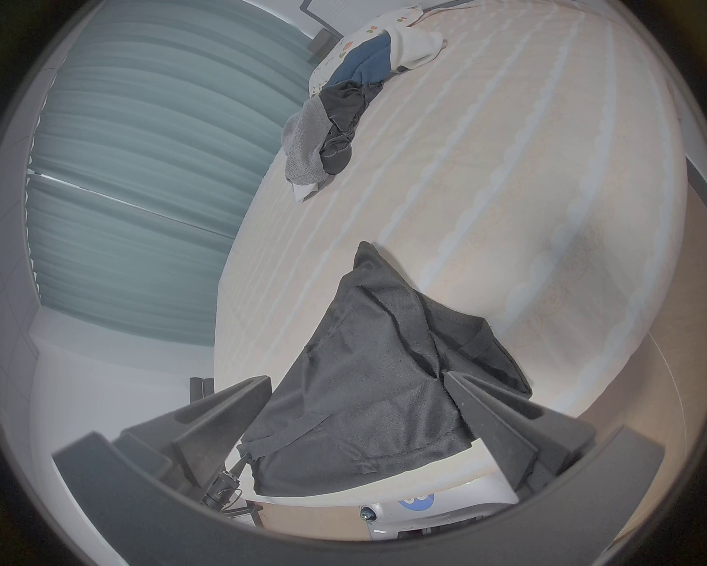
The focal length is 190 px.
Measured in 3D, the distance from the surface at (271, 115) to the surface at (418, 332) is 64.3 in.
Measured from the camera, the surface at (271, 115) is 40.0 in away.
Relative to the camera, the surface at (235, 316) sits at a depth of 26.1 in.
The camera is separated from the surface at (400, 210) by 8.3 in.
